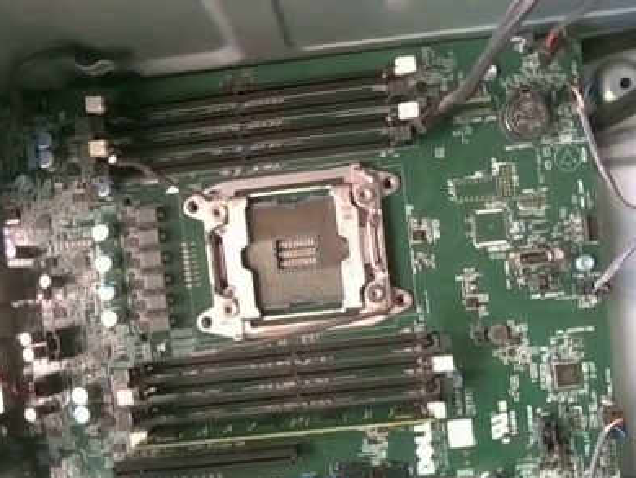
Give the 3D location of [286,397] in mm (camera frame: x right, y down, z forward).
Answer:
(-15, 77, 308)

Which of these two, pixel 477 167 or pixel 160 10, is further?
pixel 477 167

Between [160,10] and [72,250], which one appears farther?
[72,250]

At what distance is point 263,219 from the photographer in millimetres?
311

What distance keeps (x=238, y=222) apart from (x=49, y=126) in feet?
0.350

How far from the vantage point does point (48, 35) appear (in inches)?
10.64

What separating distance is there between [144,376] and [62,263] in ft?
0.229

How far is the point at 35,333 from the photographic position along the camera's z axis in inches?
12.29

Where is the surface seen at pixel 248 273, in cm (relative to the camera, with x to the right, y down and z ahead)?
(-3.3, 1.7, 30.8)

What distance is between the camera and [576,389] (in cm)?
30.1

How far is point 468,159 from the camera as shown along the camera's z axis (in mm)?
308

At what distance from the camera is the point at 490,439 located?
30.3 cm

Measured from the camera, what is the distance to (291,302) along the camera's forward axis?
1.013 ft

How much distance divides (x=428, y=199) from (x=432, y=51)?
2.78 inches

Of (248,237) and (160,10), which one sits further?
(248,237)

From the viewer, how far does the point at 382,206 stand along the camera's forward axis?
31.0cm

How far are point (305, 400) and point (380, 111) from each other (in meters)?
0.143

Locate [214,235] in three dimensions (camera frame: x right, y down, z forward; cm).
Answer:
(-5.0, -0.1, 31.1)

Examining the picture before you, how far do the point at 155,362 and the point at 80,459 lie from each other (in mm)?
64

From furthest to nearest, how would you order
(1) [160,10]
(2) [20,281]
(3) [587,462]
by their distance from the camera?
(2) [20,281], (3) [587,462], (1) [160,10]

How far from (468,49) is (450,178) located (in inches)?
2.44

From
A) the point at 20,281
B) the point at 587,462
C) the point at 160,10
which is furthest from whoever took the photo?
the point at 20,281

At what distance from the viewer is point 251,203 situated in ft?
1.023
